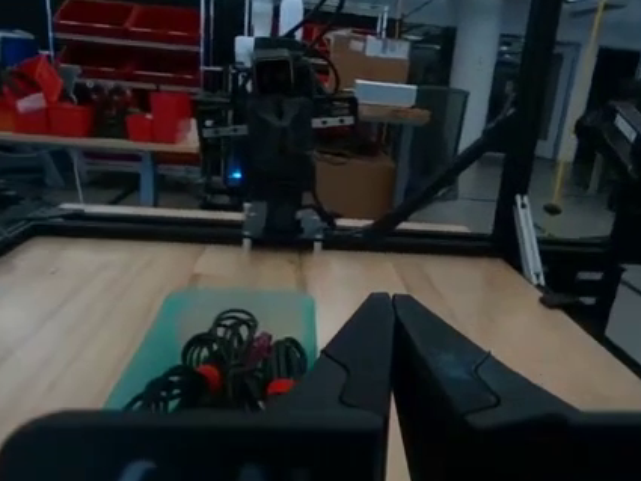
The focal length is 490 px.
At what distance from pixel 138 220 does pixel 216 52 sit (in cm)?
344.5

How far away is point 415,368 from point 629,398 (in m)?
0.471

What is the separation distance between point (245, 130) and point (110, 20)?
151.68 inches

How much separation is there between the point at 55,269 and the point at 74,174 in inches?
110.08

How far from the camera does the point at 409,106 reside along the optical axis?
2.263 meters

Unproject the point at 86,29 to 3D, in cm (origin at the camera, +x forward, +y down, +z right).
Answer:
(368.5, -156.0, -171.8)

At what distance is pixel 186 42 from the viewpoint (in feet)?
12.090

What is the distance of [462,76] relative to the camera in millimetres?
4421

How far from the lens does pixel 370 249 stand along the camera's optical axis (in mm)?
779

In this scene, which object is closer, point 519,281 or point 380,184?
point 519,281

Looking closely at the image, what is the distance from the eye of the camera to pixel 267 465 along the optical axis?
35mm

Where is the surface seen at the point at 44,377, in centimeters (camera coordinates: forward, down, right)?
(42.3, 11.5, -23.0)

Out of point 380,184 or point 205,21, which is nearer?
point 380,184

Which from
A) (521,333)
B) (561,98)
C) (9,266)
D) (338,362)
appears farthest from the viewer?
(561,98)

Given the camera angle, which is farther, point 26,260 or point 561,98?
point 561,98

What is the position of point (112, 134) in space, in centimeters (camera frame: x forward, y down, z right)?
(229.0, -48.4, -94.8)

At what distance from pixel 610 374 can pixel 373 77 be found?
88.04 inches

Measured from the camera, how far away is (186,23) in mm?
3729

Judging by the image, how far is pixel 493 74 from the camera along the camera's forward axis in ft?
14.359

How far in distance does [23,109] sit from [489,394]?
2.477 meters

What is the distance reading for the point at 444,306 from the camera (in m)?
0.601

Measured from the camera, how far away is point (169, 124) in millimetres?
2230

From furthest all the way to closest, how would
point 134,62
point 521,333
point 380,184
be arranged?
point 134,62
point 380,184
point 521,333
